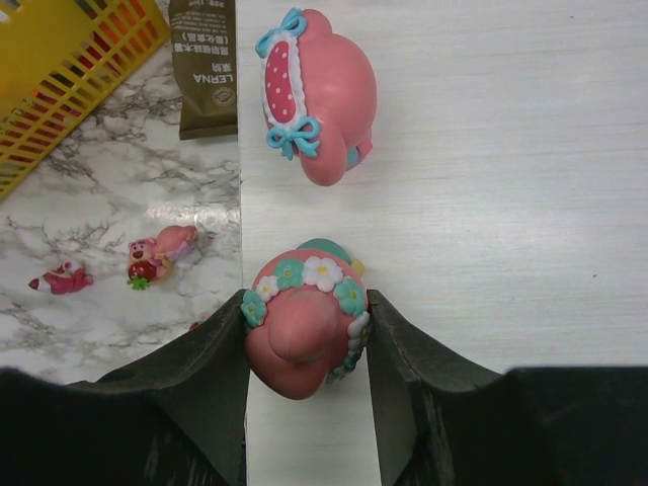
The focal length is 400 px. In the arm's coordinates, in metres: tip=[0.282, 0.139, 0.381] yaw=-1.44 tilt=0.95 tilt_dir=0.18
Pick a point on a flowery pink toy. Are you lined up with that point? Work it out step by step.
Flowery pink toy: at (320, 96)
Where the gripper would land, going straight down: (310, 297)
Offset right in the image ≈ 0.007 m
Offset up in the image ≈ 0.062 m
Image right, in the arm's axes = (cos(yaw), sin(yaw)) = (cos(-1.44), sin(-1.44)) = (0.130, -0.991)
Image up, in the arm's axes = (-sin(yaw), cos(yaw)) = (0.991, 0.130)
Move = offset right × image right + offset up × image up = 0.007 × (0.130, -0.991) + 0.062 × (0.991, 0.130) = (0.062, 0.001) m
Target = tip + move = (0.282, 0.139) + (0.062, 0.001) = (0.344, 0.140) m
Distance to move = √(0.062² + 0.001²) = 0.062 m
Lined up (within 0.02 m)? 0.062 ≥ 0.02, so no
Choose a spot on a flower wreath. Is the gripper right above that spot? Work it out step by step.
Flower wreath: at (320, 272)
Where the gripper would land, going straight down: (310, 297)
Offset right in the image ≈ 0.005 m
Offset up in the image ≈ 0.008 m
Image right, in the arm's axes = (cos(yaw), sin(yaw)) = (cos(-1.44), sin(-1.44)) = (0.130, -0.991)
Image up, in the arm's axes = (-sin(yaw), cos(yaw)) = (0.991, 0.130)
Move = offset right × image right + offset up × image up = 0.005 × (0.130, -0.991) + 0.008 × (0.991, 0.130) = (0.009, -0.004) m
Target = tip + move = (0.282, 0.139) + (0.009, -0.004) = (0.291, 0.135) m
Distance to move = √(0.009² + (-0.004)²) = 0.010 m
Lined up (within 0.02 m)? 0.010 < 0.02, so yes
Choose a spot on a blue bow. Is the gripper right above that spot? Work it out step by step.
Blue bow: at (279, 139)
Where the gripper would land, going straight down: (310, 297)
Offset right in the image ≈ -0.007 m
Offset up in the image ≈ 0.051 m
Image right, in the arm's axes = (cos(yaw), sin(yaw)) = (cos(-1.44), sin(-1.44)) = (0.130, -0.991)
Image up, in the arm's axes = (-sin(yaw), cos(yaw)) = (0.991, 0.130)
Move = offset right × image right + offset up × image up = -0.007 × (0.130, -0.991) + 0.051 × (0.991, 0.130) = (0.050, 0.014) m
Target = tip + move = (0.282, 0.139) + (0.050, 0.014) = (0.332, 0.153) m
Distance to move = √(0.050² + 0.014²) = 0.052 m
Lined up (within 0.02 m)? 0.052 ≥ 0.02, so no
